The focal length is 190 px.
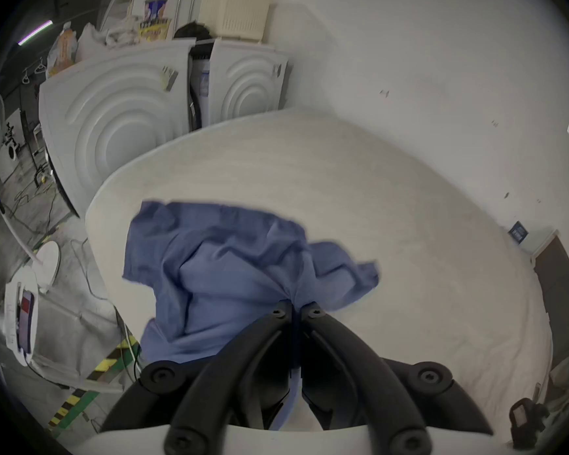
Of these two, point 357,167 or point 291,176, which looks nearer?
point 291,176

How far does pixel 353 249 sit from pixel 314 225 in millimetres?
87

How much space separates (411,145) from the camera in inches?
32.57

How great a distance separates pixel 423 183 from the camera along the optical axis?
0.593 meters

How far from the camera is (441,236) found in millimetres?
398

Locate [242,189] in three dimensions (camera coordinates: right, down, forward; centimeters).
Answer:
(-8.9, -7.9, 38.3)

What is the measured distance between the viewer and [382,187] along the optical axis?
487 mm

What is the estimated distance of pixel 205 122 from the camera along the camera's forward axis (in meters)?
0.730

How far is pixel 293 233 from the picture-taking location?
304 millimetres

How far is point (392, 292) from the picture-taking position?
28.1 cm

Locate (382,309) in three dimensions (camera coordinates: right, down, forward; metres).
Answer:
(0.159, 0.137, 0.259)

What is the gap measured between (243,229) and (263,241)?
0.040 m

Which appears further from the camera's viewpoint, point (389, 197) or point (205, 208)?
point (389, 197)

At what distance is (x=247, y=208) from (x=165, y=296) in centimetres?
19.6

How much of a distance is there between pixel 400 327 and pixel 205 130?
2.442ft

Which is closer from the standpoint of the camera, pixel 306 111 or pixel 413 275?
pixel 413 275

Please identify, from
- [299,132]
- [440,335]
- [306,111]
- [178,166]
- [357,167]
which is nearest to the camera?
[440,335]

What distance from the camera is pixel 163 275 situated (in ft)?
0.702

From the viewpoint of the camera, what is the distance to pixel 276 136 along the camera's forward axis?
0.578 m

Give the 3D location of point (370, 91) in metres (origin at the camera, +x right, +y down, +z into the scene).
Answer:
(0.481, -0.772, 0.792)

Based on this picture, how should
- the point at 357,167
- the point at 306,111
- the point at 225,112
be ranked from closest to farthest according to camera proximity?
the point at 357,167 < the point at 225,112 < the point at 306,111

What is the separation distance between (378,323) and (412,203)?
1.287 feet

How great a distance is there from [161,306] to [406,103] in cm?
123.8
